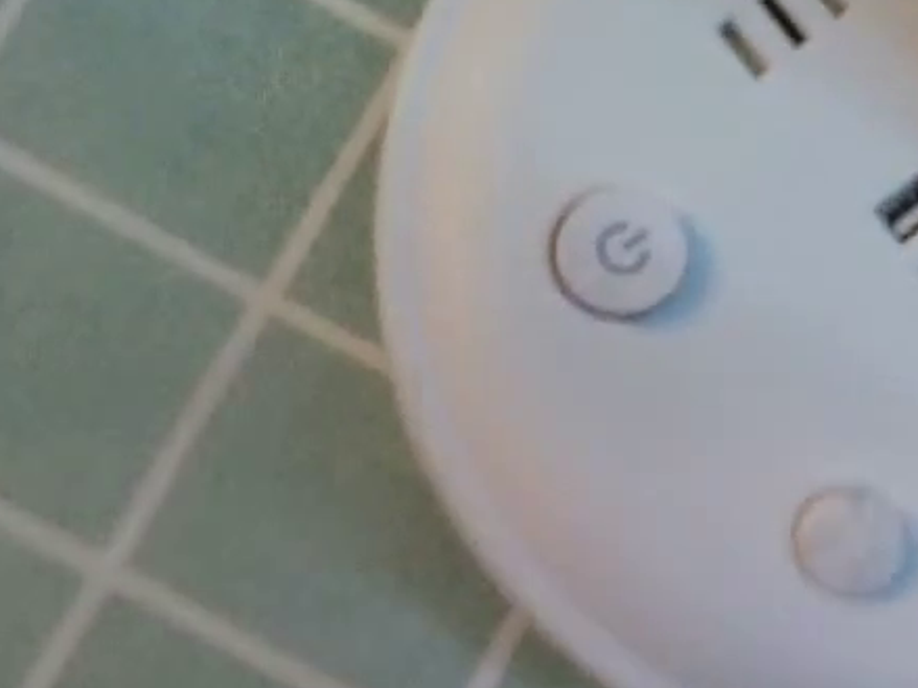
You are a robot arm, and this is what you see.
To grasp the small round button at 615,249, the gripper must open about 15 millimetres.
